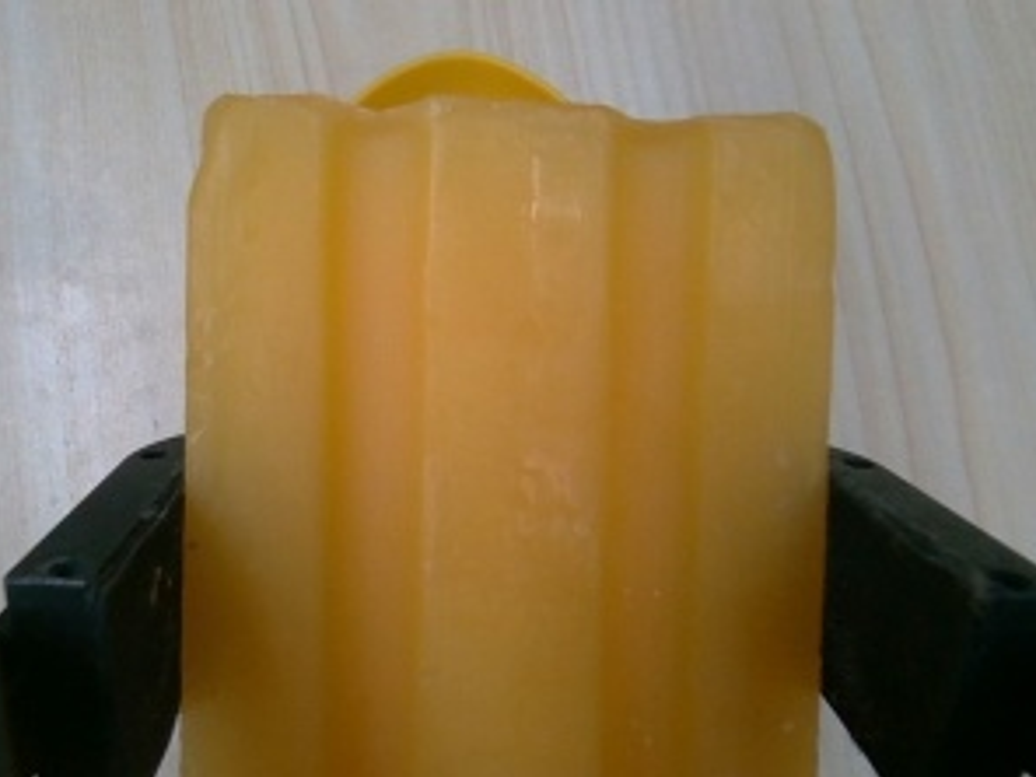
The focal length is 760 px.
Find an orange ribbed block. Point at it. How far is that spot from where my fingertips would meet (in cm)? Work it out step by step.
Where the fingertips would meet: pixel (474, 478), depth ~ 11.2 cm
Orange ribbed block: pixel (512, 295), depth ~ 7.7 cm
Ahead = object depth - fingertip depth = 7.7 - 11.2 = -3.5 cm
Right of the fingertips ~ 0.1 cm
Down from the fingertips ~ -2.1 cm
Total distance = sqrt(ahead**2 + right**2 + down**2) = sqrt((-3.5)**2 + 0.1**2 + (-2.1)**2) = 4.1 cm
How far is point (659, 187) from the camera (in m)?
0.079
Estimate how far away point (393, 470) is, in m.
0.077
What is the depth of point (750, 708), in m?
0.078
